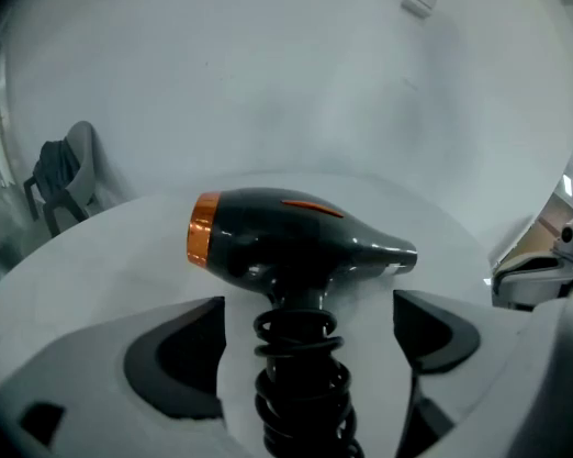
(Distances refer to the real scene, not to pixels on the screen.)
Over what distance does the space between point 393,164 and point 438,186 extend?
25.4 centimetres

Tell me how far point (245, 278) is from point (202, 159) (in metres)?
0.55

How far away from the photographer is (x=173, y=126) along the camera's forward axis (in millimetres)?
445

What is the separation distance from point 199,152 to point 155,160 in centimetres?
20.9

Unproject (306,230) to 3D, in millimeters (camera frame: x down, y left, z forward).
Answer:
(1, -14, 111)

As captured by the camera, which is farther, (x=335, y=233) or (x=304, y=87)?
(x=304, y=87)

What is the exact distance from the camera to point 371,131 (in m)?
0.41

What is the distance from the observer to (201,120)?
1.420ft

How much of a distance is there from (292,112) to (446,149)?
562 millimetres

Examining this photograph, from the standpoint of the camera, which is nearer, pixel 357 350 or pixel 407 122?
pixel 357 350

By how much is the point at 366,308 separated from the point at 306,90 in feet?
1.66

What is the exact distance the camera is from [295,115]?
412 mm

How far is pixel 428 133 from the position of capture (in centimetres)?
37.9

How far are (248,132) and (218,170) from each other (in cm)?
17.2

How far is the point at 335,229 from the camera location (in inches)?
4.58

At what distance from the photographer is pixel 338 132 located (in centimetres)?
43.0

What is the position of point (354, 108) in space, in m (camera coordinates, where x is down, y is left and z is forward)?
(-0.345, -0.186, 0.378)

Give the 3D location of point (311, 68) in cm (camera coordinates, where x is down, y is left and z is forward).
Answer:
(-42.1, -5.4, 32.2)

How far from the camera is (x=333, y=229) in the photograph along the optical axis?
0.12 meters

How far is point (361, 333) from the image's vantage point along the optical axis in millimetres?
135

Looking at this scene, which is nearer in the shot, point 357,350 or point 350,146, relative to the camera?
point 357,350
